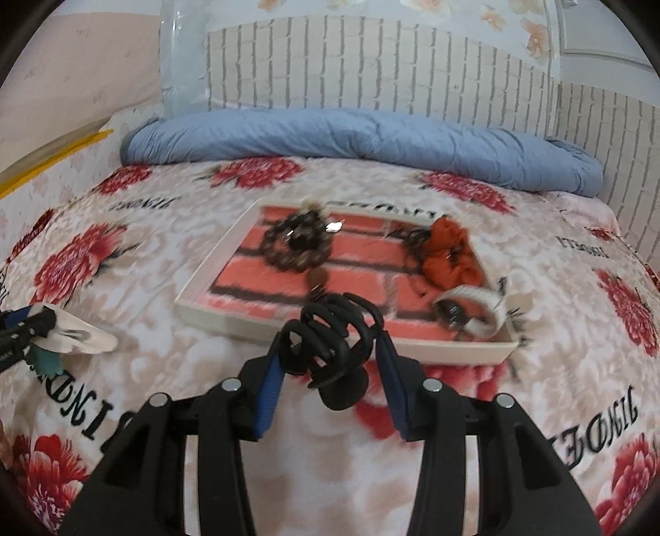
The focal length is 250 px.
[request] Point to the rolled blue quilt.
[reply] (363, 139)
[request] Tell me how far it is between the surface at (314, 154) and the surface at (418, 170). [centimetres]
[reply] 31.9 cm
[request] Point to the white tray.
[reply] (214, 264)
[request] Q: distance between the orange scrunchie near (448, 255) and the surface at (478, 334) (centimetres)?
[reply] 11.2 cm
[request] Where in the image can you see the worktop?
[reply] can't see any worktop
